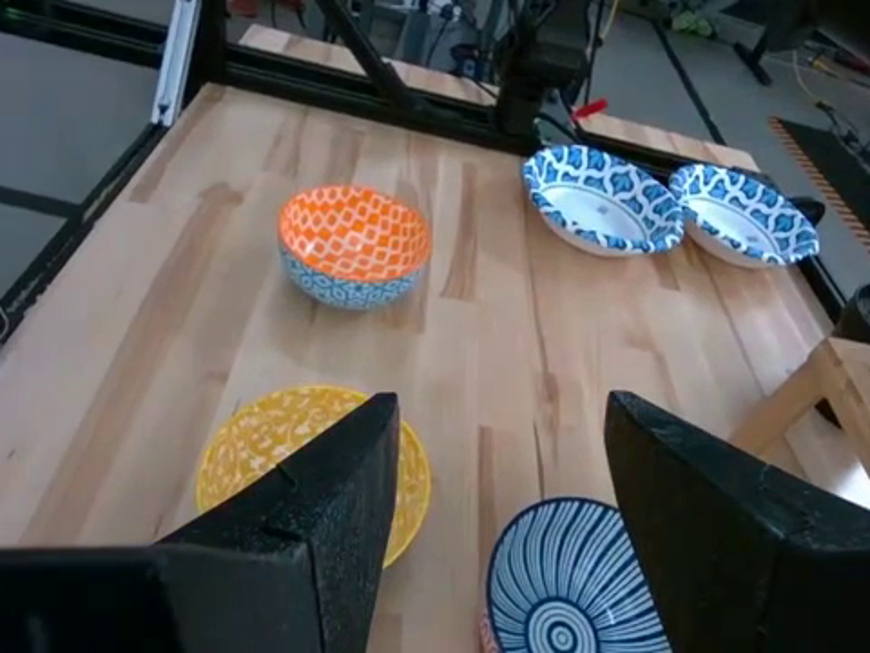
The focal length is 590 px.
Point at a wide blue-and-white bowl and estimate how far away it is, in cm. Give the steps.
Location: (357, 296)
Edges: (286, 272), (404, 292)
Size in the image = sqrt((404 - 286)^2 + (292 - 272)^2) = 120 px
Real size ≈ 9.0 cm
Depth = focal length * real size / size in the image = 590 * 9.0 / 120 = 44.2 cm
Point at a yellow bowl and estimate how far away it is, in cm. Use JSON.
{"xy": [276, 423], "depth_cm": 34.9}
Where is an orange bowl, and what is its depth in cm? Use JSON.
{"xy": [357, 236], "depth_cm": 52.2}
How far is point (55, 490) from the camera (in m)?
0.327
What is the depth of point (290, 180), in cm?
58.3
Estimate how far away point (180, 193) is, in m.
0.528
